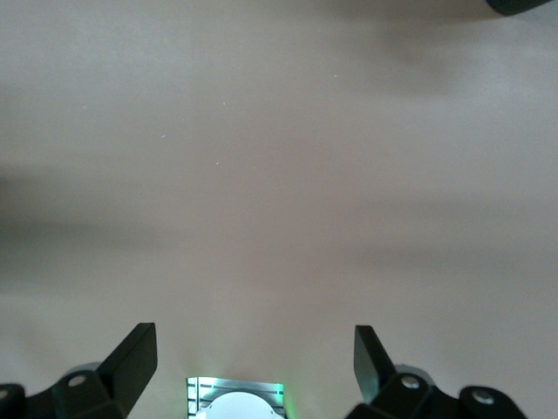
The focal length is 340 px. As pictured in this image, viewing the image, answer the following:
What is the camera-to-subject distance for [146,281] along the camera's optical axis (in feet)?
2.026

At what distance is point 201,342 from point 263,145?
0.399m

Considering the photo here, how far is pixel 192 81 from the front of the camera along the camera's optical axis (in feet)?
1.680

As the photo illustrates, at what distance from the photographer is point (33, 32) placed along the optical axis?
50.0cm

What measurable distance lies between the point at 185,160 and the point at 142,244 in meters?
0.175

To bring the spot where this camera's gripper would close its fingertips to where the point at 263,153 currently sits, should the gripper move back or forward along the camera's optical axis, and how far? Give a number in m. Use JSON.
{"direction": "forward", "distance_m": 0.377}

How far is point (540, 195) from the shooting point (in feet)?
1.786

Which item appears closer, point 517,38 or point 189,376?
point 517,38

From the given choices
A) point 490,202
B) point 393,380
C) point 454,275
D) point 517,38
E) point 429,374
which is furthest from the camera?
point 429,374

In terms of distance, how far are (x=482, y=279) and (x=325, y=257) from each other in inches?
11.09

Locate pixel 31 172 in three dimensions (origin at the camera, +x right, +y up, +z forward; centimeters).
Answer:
(-42.1, 6.5, 56.4)

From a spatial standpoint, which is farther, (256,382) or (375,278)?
(256,382)

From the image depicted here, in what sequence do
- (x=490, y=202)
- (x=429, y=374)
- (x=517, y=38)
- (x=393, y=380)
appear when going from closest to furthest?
(x=393, y=380), (x=517, y=38), (x=490, y=202), (x=429, y=374)

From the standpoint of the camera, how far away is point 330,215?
0.567 m

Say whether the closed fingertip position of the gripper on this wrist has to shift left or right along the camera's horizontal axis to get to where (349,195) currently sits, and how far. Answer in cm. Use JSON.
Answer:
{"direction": "right", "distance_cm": 12.3}

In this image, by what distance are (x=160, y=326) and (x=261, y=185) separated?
0.341 meters

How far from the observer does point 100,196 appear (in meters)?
0.573

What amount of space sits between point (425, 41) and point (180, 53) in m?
0.360

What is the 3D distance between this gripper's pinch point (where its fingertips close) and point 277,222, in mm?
413

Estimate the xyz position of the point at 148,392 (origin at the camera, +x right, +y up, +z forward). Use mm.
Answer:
(-276, -377, 696)

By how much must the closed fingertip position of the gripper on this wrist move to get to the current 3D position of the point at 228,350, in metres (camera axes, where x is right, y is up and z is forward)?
(-0.091, -0.213, 0.493)

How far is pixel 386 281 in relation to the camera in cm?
60.0

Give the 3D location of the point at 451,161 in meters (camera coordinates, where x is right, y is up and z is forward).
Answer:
(0.270, 0.079, 0.533)

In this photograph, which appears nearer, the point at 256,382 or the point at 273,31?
the point at 273,31

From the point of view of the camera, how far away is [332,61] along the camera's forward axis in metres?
0.497

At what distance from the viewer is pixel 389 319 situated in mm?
623

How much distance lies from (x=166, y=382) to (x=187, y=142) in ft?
1.613
